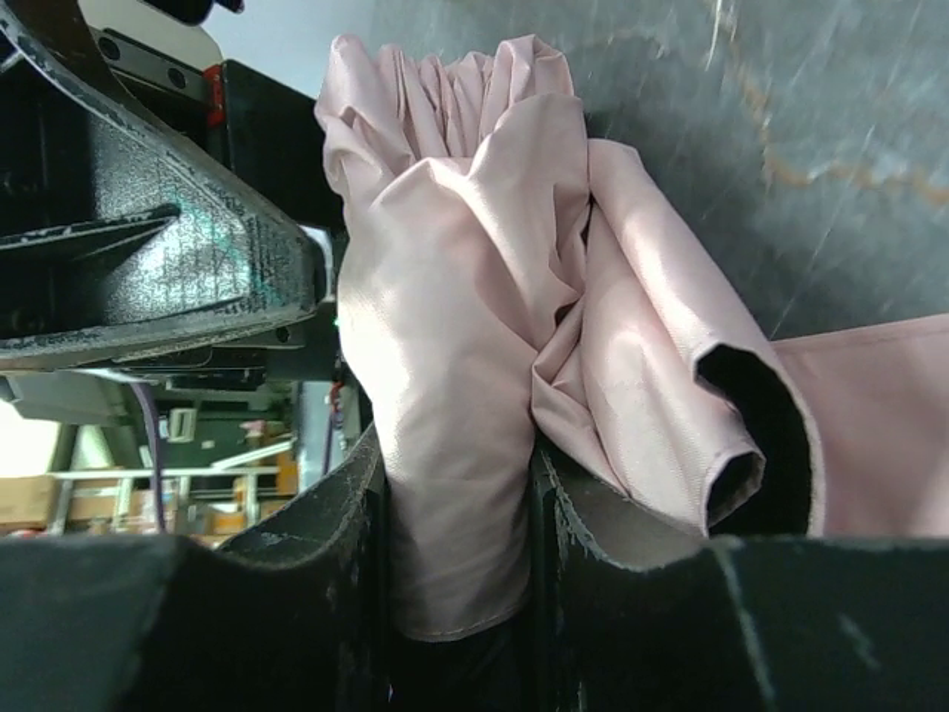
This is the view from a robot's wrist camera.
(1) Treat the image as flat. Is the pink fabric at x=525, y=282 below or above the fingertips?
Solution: In the image, the pink fabric at x=525, y=282 is above the fingertips.
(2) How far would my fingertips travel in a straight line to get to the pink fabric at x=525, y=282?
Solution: My estimate: 5.4 cm.
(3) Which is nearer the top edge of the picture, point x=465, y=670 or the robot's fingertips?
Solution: The robot's fingertips are closer to the top edge than point x=465, y=670.
